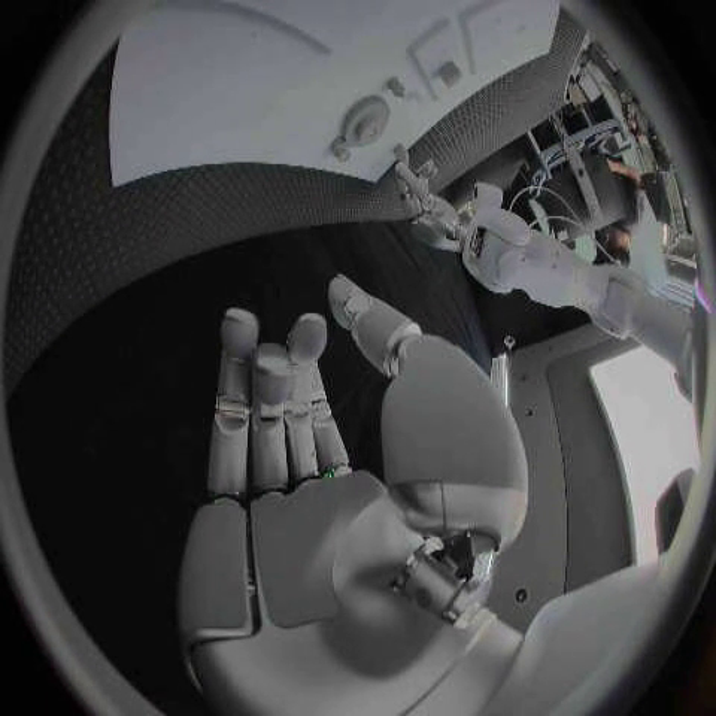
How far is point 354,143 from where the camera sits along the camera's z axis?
0.190 m

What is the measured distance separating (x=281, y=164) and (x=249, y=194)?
4.7cm

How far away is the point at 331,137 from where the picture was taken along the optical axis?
0.184 m

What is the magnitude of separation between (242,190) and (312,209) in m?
0.163

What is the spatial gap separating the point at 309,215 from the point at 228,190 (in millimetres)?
189

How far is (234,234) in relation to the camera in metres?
0.236

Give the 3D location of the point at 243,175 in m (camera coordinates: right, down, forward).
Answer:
(-0.114, -0.154, 0.161)

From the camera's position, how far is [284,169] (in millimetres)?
191

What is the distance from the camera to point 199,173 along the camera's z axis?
12.0cm

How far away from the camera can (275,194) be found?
0.729 feet

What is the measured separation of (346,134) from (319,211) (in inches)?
6.85

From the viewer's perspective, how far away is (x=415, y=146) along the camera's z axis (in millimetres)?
287

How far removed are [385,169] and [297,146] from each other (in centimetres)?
21.7

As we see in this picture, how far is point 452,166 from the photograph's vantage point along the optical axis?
446mm

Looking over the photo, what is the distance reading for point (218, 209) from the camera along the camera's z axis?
175 mm

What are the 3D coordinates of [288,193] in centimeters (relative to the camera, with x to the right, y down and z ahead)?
(-8.9, -18.3, 23.7)

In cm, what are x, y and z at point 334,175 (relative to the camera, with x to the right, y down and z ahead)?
(-2.7, -22.4, 26.2)
